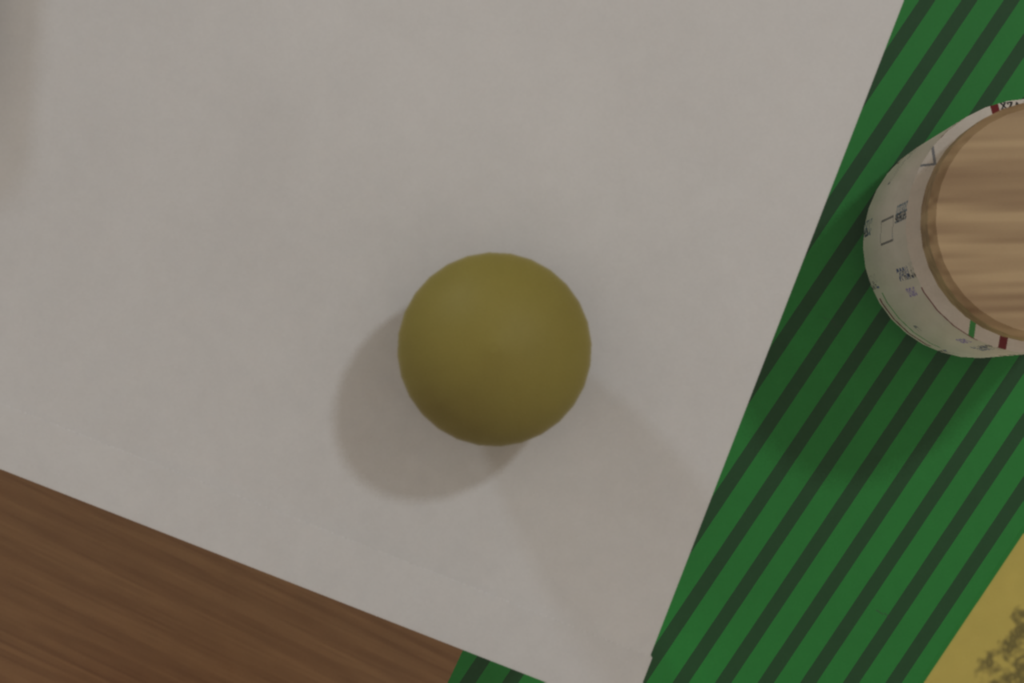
**Question:** Has the ball at pixel 494,349 got more than 19 cm of space between it and the camera? Return JSON.
**Answer:** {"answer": true}

**Question:** Please give distance of the point at 910,269 from the ball at pixel 494,349. Give it in cm. Return JSON.
**Answer:** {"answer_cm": 24.8}

**Question:** Say whether the point at 12,32 is located less than 30 cm from the camera that shot this. Return JSON.
**Answer:** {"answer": false}

